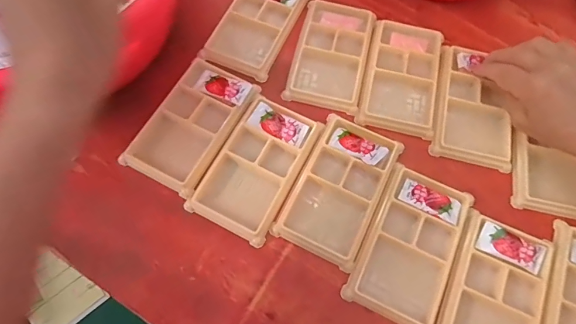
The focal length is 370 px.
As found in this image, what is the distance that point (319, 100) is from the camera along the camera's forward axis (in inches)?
15.40

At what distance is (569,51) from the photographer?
0.341 m

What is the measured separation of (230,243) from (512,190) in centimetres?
27.5

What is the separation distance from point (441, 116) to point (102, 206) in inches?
13.52

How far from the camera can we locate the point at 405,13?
44.5 cm

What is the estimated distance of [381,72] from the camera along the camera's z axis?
39.8 centimetres

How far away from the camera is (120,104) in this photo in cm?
38.2

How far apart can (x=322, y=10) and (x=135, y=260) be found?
332mm

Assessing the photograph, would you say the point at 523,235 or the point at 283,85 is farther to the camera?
the point at 283,85

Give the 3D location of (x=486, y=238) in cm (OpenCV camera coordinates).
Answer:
(17.8, 6.9, 33.4)

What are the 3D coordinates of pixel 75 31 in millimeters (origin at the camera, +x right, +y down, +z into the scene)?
(-114, -70, 200)

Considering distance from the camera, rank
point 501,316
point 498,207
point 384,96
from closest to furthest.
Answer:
1. point 501,316
2. point 498,207
3. point 384,96

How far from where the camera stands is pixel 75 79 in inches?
7.91

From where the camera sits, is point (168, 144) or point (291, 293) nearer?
point (291, 293)

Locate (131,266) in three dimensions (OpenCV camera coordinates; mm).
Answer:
(-137, 92, 325)

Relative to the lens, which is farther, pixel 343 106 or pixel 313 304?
pixel 343 106

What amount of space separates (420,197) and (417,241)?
4.0 cm

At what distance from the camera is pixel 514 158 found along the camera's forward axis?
1.205 feet

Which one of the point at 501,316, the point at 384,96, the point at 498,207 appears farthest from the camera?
the point at 384,96

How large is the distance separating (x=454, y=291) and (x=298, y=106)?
22.6 centimetres

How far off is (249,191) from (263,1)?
226 millimetres

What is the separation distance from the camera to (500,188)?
365 millimetres

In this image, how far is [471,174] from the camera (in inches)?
14.49
